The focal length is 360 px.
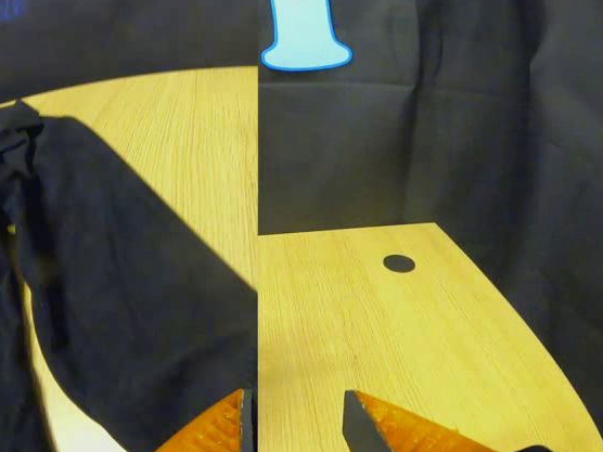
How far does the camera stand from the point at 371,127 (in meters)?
0.652

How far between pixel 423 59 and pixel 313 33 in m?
0.216

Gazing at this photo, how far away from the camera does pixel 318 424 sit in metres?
0.293

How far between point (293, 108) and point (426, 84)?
0.273 m

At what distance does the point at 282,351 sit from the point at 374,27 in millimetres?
640

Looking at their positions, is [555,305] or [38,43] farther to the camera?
[555,305]

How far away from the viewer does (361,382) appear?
0.342 m

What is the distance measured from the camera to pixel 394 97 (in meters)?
0.632

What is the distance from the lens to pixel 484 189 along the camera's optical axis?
0.742 meters

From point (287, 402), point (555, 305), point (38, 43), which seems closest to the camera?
point (287, 402)

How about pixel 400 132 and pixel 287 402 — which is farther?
pixel 400 132

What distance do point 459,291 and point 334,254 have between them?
217 mm

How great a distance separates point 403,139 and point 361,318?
1.368 feet

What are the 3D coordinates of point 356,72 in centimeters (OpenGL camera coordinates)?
(10.9, 32.4, -60.4)

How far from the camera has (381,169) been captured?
0.690 metres

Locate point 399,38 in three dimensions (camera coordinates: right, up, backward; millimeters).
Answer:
(199, 412, -584)

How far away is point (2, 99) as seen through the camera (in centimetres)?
50.7

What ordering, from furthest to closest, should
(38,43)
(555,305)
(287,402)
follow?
1. (555,305)
2. (38,43)
3. (287,402)

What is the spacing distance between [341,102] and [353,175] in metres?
0.160

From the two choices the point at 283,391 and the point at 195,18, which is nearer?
the point at 283,391

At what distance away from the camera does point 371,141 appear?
0.664m

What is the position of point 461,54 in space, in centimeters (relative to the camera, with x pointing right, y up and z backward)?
(33.8, 40.8, -60.8)

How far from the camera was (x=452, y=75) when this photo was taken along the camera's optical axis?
0.625 m
